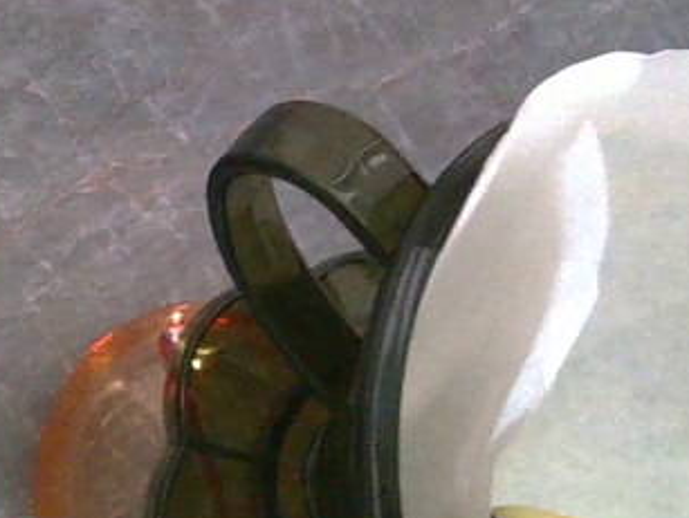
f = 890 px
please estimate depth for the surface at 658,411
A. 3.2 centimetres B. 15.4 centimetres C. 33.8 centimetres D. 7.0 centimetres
B
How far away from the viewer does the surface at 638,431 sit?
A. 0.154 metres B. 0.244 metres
A
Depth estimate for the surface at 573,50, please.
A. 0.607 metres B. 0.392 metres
B
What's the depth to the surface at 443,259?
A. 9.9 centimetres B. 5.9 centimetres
A
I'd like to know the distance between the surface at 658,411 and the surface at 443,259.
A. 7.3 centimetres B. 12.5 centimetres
A
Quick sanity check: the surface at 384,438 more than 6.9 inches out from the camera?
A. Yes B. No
B
